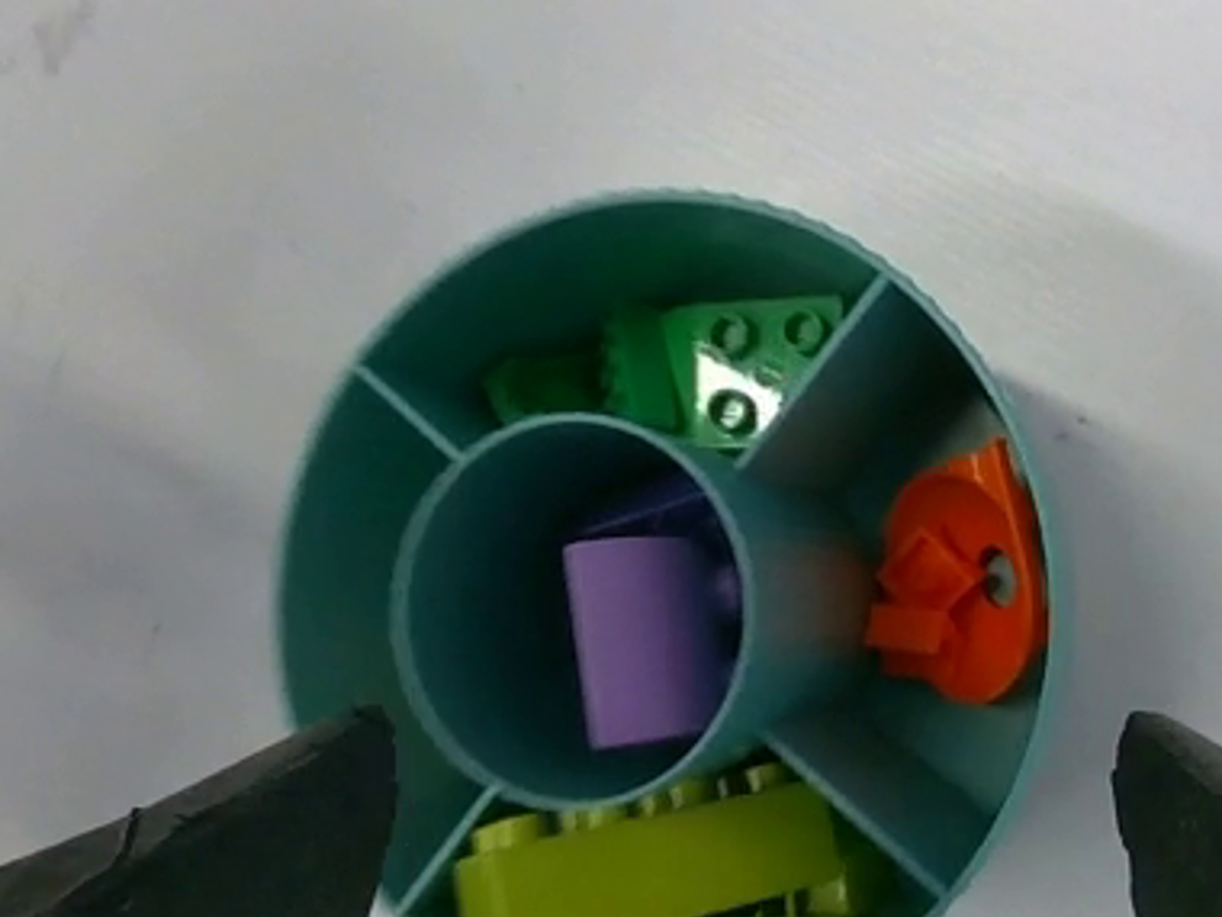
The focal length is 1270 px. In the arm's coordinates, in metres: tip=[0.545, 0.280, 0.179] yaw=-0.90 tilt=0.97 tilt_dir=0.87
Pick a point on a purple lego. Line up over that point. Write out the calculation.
Purple lego: at (644, 590)
Going straight down, the gripper lands at: (938, 706)
Gap right in the picture ~ -0.029 m
Gap up in the picture ~ 0.020 m
Picture right, in the arm's axes = (cos(yaw), sin(yaw)) = (cos(-0.90), sin(-0.90)) = (0.622, -0.783)
Picture up, in the arm's axes = (-sin(yaw), cos(yaw)) = (0.783, 0.622)
Move = gap right * picture right + gap up * picture up = -0.029 * (0.622, -0.783) + 0.020 * (0.783, 0.622) = (-0.002, 0.035) m
Target = tip + move = (0.545, 0.280) + (-0.002, 0.035) = (0.543, 0.315) m
Length of the move = sqrt((-0.002)**2 + 0.035**2) = 0.035 m
Lined up before the move (within 0.02 m)? 0.035 >= 0.02, so no
